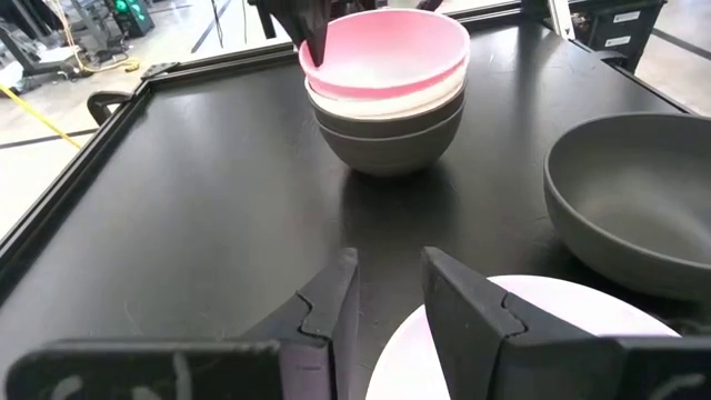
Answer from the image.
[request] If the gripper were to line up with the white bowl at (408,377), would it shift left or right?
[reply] Right.
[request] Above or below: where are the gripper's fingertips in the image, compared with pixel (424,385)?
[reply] Above.
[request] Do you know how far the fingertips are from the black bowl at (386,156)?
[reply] 0.217 meters.
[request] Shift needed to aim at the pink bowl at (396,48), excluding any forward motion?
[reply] 0.027 meters right; 0.080 meters up.
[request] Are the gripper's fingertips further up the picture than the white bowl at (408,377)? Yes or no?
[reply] Yes.
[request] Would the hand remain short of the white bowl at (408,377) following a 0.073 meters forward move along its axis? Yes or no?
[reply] No.
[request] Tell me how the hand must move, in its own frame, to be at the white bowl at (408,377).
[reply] 0.016 meters right; 0.094 meters down; 0.049 meters forward.
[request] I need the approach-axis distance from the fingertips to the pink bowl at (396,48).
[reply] 0.306 meters.
